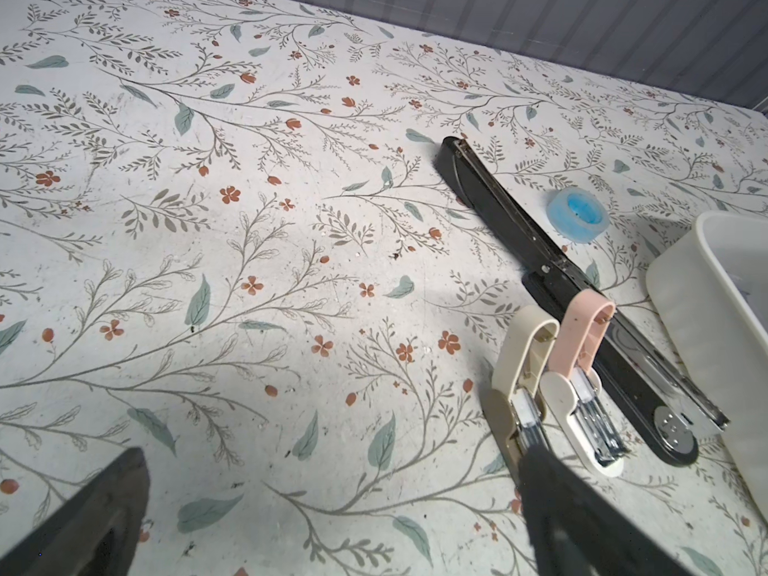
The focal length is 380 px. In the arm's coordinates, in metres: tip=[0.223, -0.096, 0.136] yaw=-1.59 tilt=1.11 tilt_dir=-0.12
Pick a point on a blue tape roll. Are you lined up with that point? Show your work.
Blue tape roll: at (575, 212)
Going straight down, the gripper lands at: (280, 510)
Error right in the image ~ 0.277 m
Error up in the image ~ 0.235 m
Image right, in the arm's axes = (cos(yaw), sin(yaw)) = (cos(-1.59), sin(-1.59)) = (-0.019, -1.000)
Image up, in the arm's axes = (-sin(yaw), cos(yaw)) = (1.000, -0.019)
Move = error right * image right + error up * image up = 0.277 * (-0.019, -1.000) + 0.235 * (1.000, -0.019) = (0.230, -0.281) m
New position = tip + move = (0.223, -0.096) + (0.230, -0.281) = (0.453, -0.377) m
Distance to move = sqrt(0.230**2 + (-0.281)**2) = 0.363 m
Lined up (within 0.02 m)? 0.363 >= 0.02, so no
